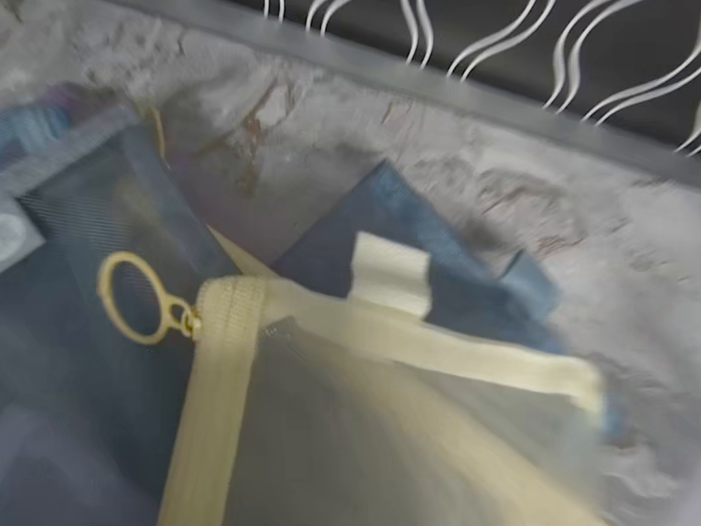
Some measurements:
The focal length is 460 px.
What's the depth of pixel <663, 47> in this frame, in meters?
Depth: 0.236 m.
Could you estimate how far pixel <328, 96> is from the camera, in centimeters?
Roughly 19.1 cm from the viewpoint.
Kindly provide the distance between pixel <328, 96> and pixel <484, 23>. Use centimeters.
That's roughly 8.3 cm.
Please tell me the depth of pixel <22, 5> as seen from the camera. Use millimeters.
The depth is 167 mm.
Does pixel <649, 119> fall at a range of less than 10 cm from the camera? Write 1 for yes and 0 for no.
0
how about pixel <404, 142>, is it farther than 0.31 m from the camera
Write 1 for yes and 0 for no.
0
